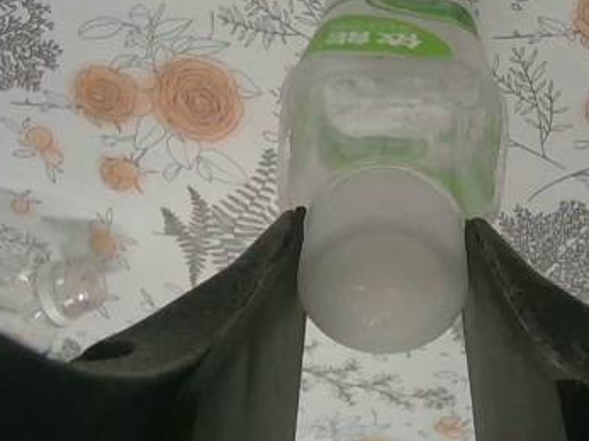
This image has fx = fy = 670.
Would tapping the green-tinted bottle @ (391, 117) from the left move it closer to the middle of the image?
Answer:
No.
Which side edge, right or left, could the green-tinted bottle @ (391, 117) reach with the shorter sideways trip?
Answer:
Right.
